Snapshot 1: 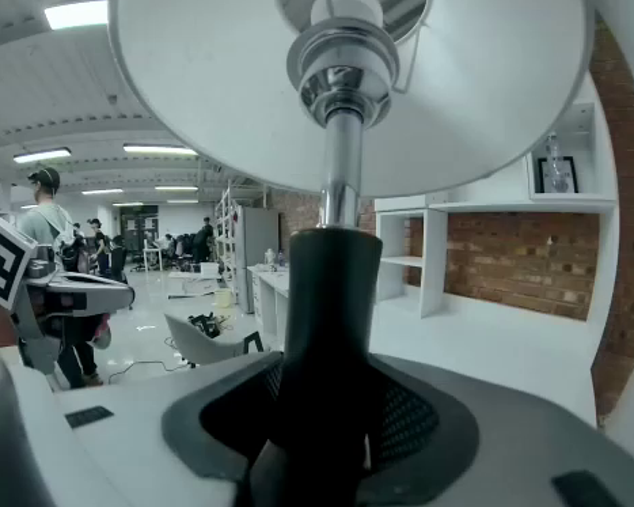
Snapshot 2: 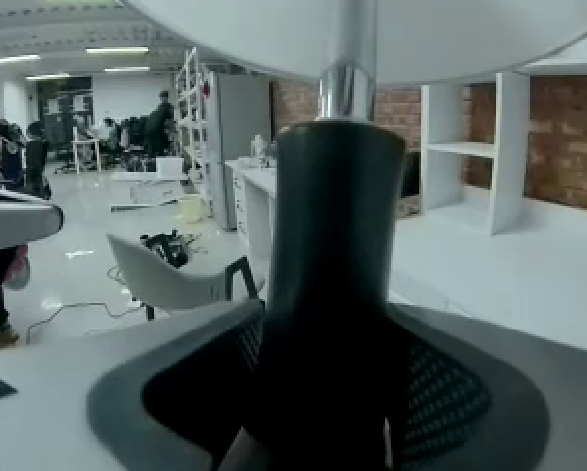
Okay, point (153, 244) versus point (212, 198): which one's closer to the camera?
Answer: point (153, 244)
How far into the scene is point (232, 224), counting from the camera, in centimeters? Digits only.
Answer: 291.5
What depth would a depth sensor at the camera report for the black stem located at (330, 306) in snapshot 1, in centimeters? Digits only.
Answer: 8.1
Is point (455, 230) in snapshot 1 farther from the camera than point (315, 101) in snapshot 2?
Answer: No
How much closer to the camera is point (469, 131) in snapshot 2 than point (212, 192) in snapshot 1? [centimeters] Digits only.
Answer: 340.5
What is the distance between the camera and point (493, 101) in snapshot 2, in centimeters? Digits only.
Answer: 90.3
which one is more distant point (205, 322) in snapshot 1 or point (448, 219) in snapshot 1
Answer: point (205, 322) in snapshot 1
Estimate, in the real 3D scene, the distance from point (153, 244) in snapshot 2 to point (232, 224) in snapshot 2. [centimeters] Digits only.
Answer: 81.8
